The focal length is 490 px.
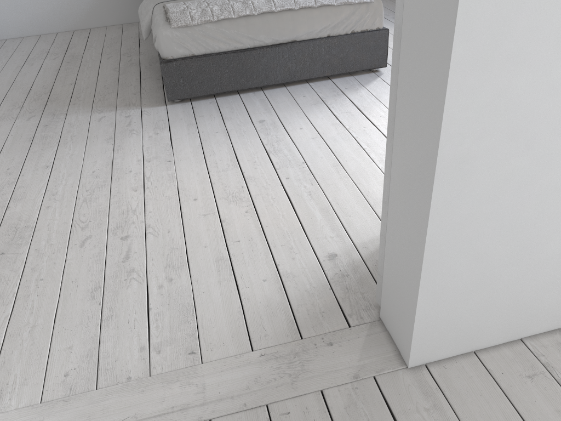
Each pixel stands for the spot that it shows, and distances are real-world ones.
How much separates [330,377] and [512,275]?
64cm

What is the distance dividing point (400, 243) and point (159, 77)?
306 cm

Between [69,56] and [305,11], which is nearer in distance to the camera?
[305,11]

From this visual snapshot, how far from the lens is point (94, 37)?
503cm

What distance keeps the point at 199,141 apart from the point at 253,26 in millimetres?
917

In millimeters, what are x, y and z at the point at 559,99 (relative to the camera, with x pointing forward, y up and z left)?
(1103, 248, -632)

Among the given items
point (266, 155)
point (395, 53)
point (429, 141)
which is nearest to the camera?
point (429, 141)

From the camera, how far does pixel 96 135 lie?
3115mm

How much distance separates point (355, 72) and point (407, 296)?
262 centimetres

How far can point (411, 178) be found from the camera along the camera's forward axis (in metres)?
1.26

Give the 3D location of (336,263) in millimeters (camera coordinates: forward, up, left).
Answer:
(1980, -225, -229)

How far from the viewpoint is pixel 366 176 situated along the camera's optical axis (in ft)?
8.21

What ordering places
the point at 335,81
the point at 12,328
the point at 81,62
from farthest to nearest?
the point at 81,62 → the point at 335,81 → the point at 12,328

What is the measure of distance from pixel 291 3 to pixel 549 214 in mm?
2500

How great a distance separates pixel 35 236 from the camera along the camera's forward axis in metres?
2.27

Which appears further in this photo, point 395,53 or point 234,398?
point 234,398

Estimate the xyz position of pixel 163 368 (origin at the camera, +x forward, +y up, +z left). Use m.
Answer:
(1.62, -0.53, 0.39)

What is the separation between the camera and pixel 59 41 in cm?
497

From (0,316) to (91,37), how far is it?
156 inches

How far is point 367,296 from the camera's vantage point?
1.82 m

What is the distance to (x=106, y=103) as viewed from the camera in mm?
3532

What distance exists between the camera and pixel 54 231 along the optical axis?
229cm
